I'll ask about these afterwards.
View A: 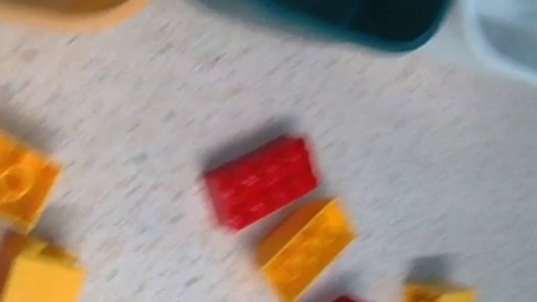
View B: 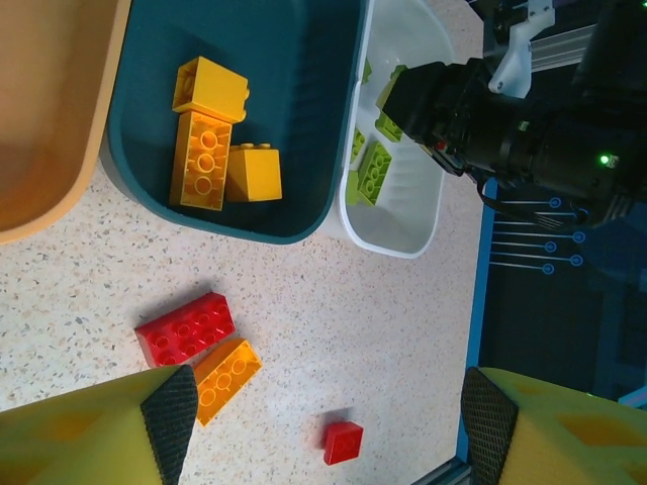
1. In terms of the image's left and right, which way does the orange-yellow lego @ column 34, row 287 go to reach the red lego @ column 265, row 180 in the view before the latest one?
right
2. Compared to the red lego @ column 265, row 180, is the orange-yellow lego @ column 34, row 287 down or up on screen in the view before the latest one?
down
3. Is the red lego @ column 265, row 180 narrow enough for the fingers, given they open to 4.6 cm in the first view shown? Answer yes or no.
Yes
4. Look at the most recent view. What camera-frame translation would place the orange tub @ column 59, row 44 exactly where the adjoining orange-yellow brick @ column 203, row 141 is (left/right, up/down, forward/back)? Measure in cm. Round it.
right 7, down 4, forward 5
